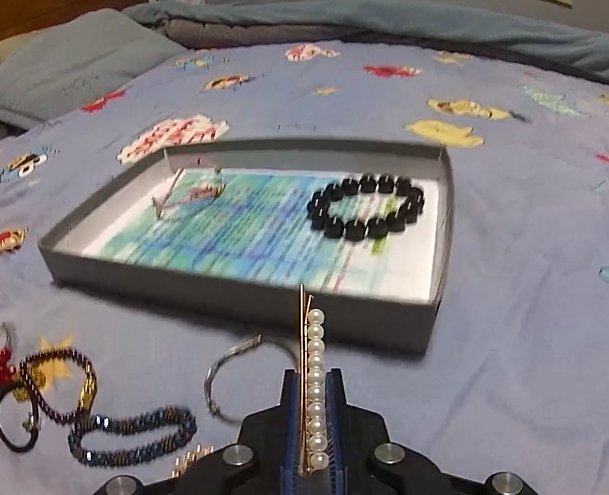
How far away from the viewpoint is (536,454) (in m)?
0.119

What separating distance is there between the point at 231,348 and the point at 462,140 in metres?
0.348

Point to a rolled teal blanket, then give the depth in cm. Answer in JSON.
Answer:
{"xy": [375, 27], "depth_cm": 100.4}

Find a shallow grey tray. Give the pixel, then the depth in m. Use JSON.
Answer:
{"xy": [247, 301], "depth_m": 0.187}

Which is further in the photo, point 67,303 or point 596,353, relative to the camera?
point 67,303

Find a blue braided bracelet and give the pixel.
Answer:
(131, 435)

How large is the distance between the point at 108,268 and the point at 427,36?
1.109 m

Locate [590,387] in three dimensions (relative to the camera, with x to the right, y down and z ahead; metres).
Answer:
(0.150, 0.067, 0.143)

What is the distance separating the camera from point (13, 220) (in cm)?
37.6

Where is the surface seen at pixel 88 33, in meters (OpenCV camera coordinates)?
(-0.698, -0.724, 0.931)

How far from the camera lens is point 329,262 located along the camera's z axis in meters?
0.241

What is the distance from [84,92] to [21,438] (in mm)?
874

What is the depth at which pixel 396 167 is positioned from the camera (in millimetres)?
315

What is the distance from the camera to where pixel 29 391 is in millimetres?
180

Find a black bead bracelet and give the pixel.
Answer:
(366, 210)

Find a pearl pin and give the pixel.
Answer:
(314, 374)

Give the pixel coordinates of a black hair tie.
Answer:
(19,423)

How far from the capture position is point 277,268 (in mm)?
242

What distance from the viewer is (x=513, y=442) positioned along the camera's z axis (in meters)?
0.126

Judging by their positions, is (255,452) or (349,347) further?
(349,347)

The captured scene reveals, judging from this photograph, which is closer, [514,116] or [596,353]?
[596,353]

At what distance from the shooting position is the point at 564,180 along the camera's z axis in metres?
0.313

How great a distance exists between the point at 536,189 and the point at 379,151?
0.152m
